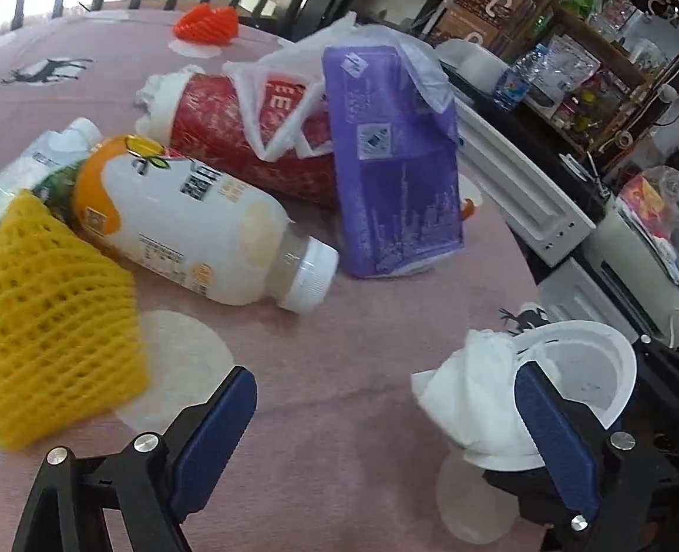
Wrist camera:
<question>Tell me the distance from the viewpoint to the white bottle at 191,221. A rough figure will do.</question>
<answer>0.14 m</answer>
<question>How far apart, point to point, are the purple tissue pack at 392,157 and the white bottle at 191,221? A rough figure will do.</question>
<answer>0.12 m</answer>
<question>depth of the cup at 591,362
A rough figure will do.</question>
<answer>0.13 m</answer>
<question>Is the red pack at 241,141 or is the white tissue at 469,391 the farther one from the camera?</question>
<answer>the red pack</answer>
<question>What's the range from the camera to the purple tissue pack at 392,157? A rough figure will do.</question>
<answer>0.20 m</answer>
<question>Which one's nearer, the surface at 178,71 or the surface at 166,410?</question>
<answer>the surface at 166,410</answer>
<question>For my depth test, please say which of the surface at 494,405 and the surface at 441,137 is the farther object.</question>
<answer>the surface at 441,137</answer>
